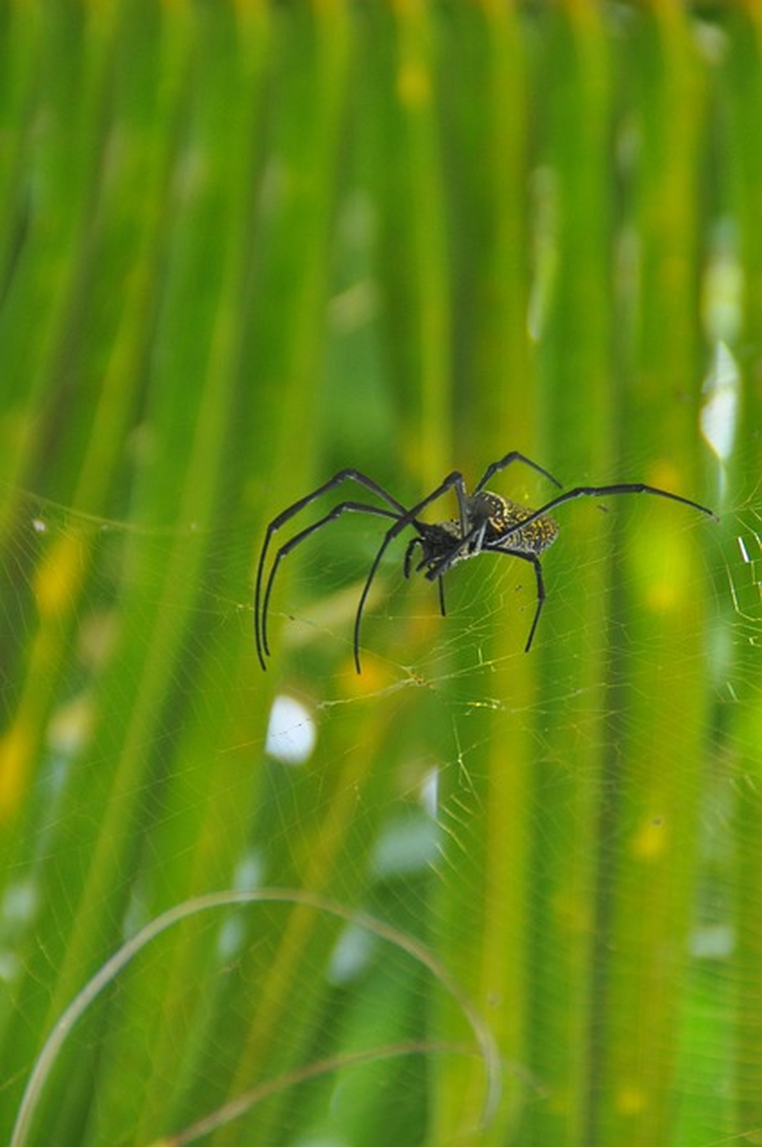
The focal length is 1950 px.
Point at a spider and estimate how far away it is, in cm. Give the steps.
Location: (441, 536)
Endpoints: (259, 569), (710, 511)
Size in the image = sqrt((710 - 259)**2 + (569 - 511)**2) = 455 px
Real size ~ 11.0 cm
Depth = focal length * real size / size in the image = 1950 * 11.0 / 455 = 47.1 cm
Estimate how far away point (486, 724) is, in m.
0.546
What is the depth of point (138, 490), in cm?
63.7
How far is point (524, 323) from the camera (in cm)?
64.2
